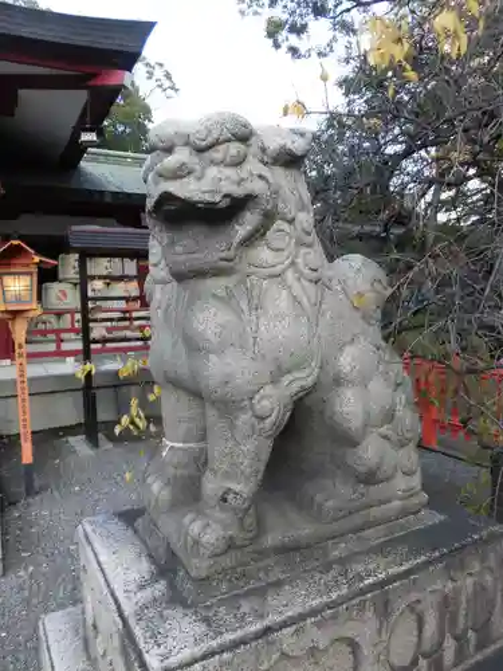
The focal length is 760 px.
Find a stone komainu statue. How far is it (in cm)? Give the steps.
Pixel: (264, 354)
Endpoints: (212, 117), (305, 540)
Size in pixels = √((305 − 212)² + (540 − 117)²) = 433 px
True size ≈ 99.8 cm
Distance from the camera = focal length × true size ÷ size in pixels = 760 × 99.8 ÷ 433 = 175.2 cm
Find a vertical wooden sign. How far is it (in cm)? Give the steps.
Pixel: (23, 399)
Endpoints: (18, 314), (30, 495)
Size in pixels = √((30 − 18)² + (495 − 314)²) = 181 px
True size ≈ 104.7 cm
Distance from the camera = focal length × true size ÷ size in pixels = 760 × 104.7 ÷ 181 = 439.6 cm
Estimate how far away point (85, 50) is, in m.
3.926
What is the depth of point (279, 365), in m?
1.722
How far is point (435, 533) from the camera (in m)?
1.970
